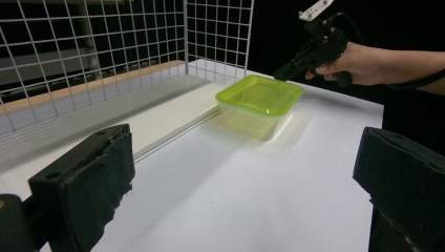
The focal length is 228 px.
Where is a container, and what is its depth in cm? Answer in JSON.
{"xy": [259, 98], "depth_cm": 40.6}
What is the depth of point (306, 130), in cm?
37.5
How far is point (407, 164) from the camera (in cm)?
6.9
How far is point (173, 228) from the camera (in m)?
0.206
